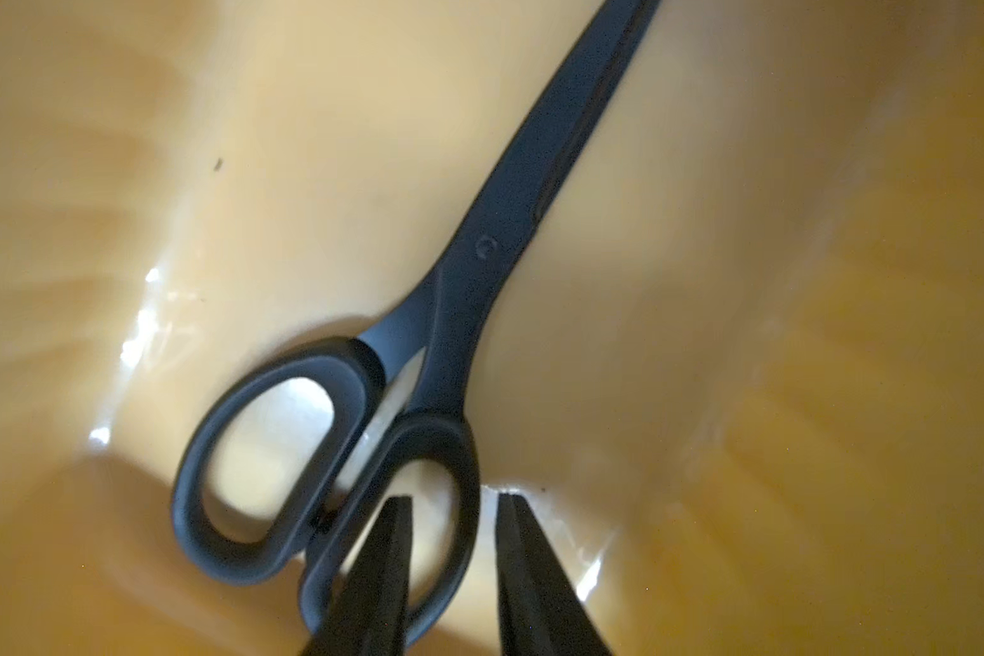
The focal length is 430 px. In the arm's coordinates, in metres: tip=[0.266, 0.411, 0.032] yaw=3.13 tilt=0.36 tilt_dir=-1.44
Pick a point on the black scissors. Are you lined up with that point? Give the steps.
Black scissors: at (435, 321)
Spot straight below the gripper: (456, 502)
Offset right in the image ≈ -0.004 m
Offset up in the image ≈ 0.040 m
Image right, in the arm's axes = (cos(yaw), sin(yaw)) = (cos(3.13), sin(3.13)) = (-1.000, 0.012)
Image up, in the arm's axes = (-sin(yaw), cos(yaw)) = (-0.012, -1.000)
Move = offset right · image right + offset up · image up = -0.004 · (-1.000, 0.012) + 0.040 · (-0.012, -1.000) = (0.004, -0.040) m
Goal = tip + move = (0.266, 0.411) + (0.004, -0.040) = (0.270, 0.371) m
Distance to move = √(0.004² + (-0.040)²) = 0.040 m
Lined up (within 0.02 m)? 0.040 ≥ 0.02, so no
